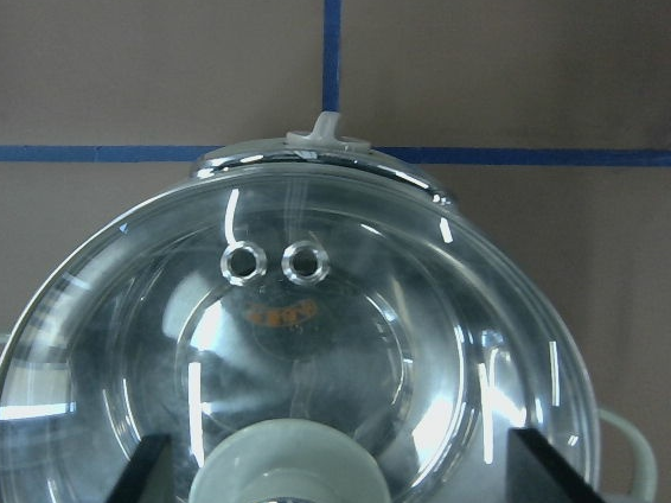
Q: What about the lid, within 7 cm of the jaw tips? Write 1 for yes and 0 for no.
A: 0
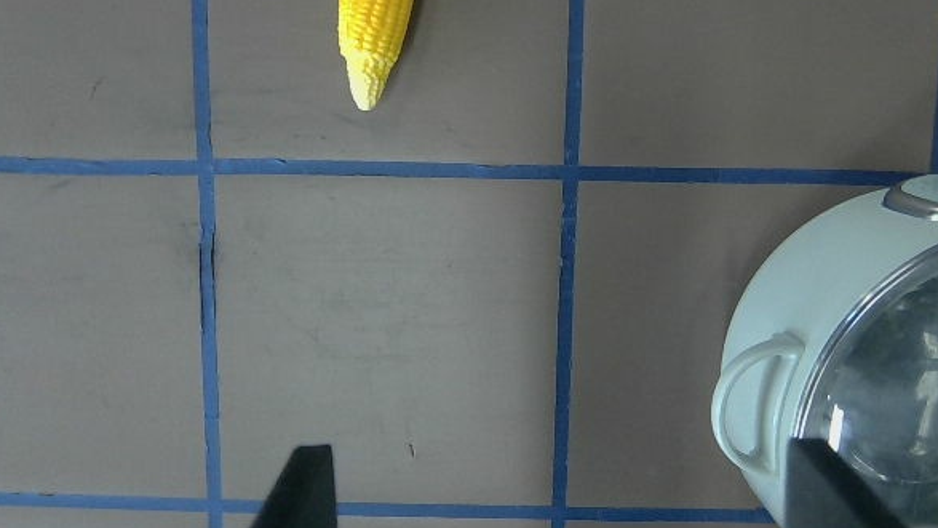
Q: What about the lid at [905, 386], within 16 cm of the jaw tips? Write 1 for yes and 0 for no.
A: 0
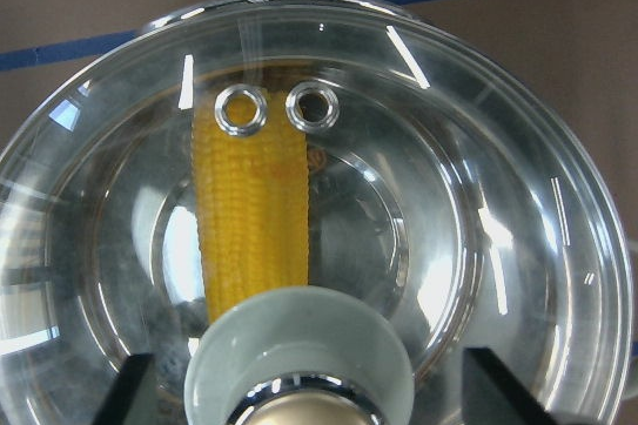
Q: What about the lid, within 6 cm of the jaw tips? Write 1 for yes and 0 for no.
A: 0
